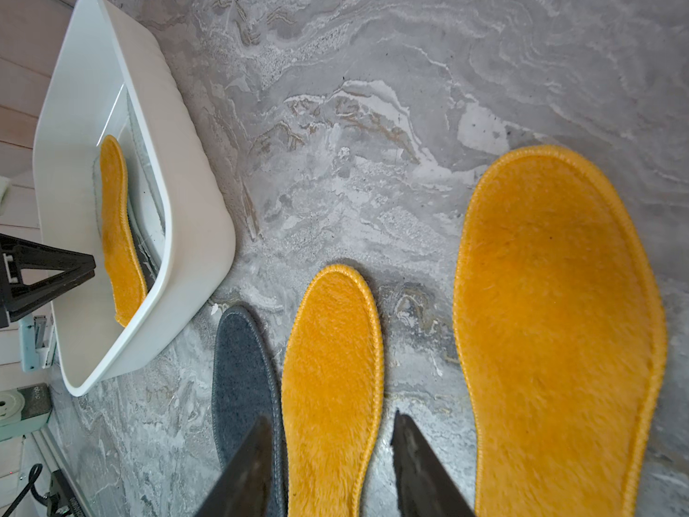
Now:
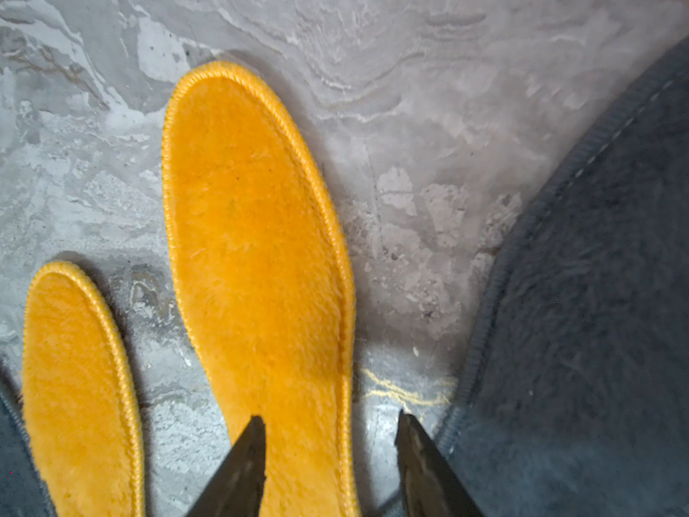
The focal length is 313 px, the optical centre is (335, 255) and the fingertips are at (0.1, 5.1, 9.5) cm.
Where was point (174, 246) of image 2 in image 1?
[461, 276]
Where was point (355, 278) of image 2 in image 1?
[668, 348]
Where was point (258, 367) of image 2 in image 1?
[531, 397]
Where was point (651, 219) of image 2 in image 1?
out of view
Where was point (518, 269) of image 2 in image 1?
out of view
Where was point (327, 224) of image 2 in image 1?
[648, 294]
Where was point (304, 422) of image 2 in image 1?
[584, 461]
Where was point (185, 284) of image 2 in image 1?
[468, 310]
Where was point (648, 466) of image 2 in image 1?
out of view
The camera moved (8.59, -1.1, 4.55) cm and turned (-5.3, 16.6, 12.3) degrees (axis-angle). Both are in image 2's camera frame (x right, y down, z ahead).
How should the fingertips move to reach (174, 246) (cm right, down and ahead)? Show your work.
In image 1: (461, 276)
Lens distortion: small
Corrected for the turn = (461, 276) rotated by (5.3, -16.6, -12.3) degrees = (363, 230)
Disparity in x = 363 - 174 = 189 px
Pixels from centre = 363 - 335 = 28 px
Depth = (focal length * move right - pixels from centre * move ahead) / disparity = (313 * 8.59 - 28 * 4.55) / 189 = (2688.67 - 127.4) / 189 = 2561.27 / 189 = 13.6 cm
Right of the camera = (x - centre x) * depth / focal length = (174 - 335) * 13.6 / 313 = -7.0 cm
Down from the camera = (y - centre y) * depth / focal length = (246 - 255) * 13.6 / 313 = -0.4 cm
Offset = (right, down, depth) - fingertips = (-7.0, -0.4, 13.6) - (0.1, 5.1, 9.5) = (-7.1, -5.5, 4.1) cm
Would closing now pinch that exact spot? no
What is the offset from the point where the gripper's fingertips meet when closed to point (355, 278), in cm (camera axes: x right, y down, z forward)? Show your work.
In image 1: (668, 348)
Lens distortion: small
Corrected for the turn = (668, 348) rotated by (5.3, -16.6, -12.3) degrees = (521, 253)
Disparity in x = 521 - 355 = 166 px
Pixels from centre = 521 - 335 = 186 px
Depth = (focal length * move right - pixels from centre * move ahead) / disparity = (313 * 8.59 - 186 * 4.55) / 166 = (2688.67 - 846.3) / 166 = 1842.37 / 166 = 11.1 cm
Right of the camera = (x - centre x) * depth / focal length = (355 - 335) * 11.1 / 313 = 0.7 cm
Down from the camera = (y - centre y) * depth / focal length = (278 - 255) * 11.1 / 313 = 0.8 cm
Offset = (right, down, depth) - fingertips = (0.7, 0.8, 11.1) - (0.1, 5.1, 9.5) = (0.6, -4.3, 1.6) cm
Would closing now pinch that exact spot? no
